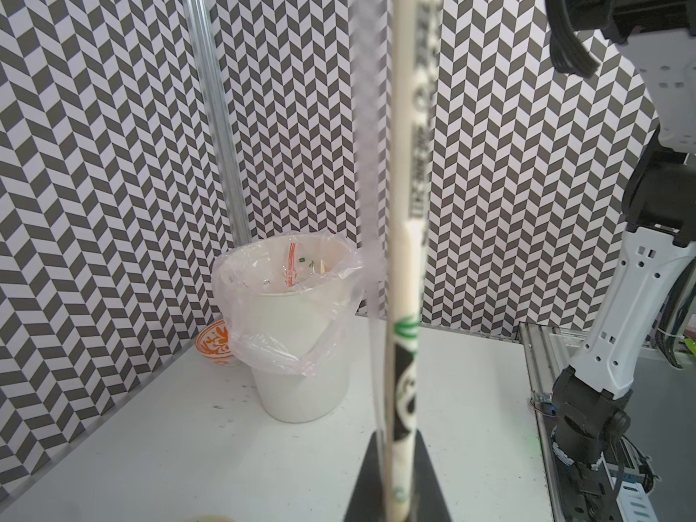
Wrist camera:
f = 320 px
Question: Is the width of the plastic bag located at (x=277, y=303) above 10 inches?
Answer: no

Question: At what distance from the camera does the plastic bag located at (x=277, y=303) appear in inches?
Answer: The plastic bag located at (x=277, y=303) sits about 15.5 inches away.

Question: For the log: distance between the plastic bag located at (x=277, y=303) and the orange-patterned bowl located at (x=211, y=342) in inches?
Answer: Looks like 11.9 inches.

